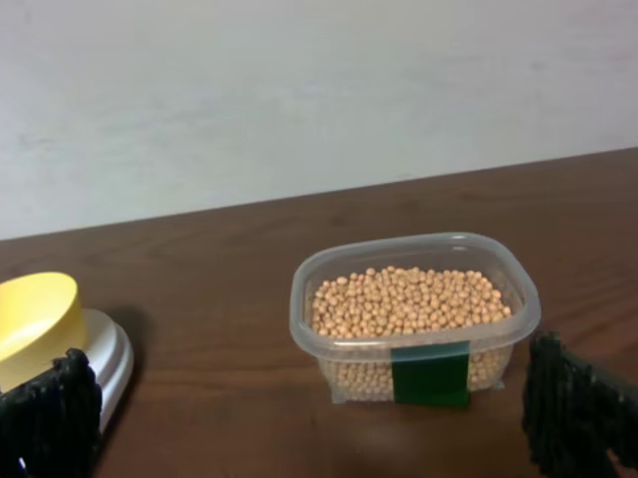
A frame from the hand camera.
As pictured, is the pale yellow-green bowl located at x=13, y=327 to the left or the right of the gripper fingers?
left
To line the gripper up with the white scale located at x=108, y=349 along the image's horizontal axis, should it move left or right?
left
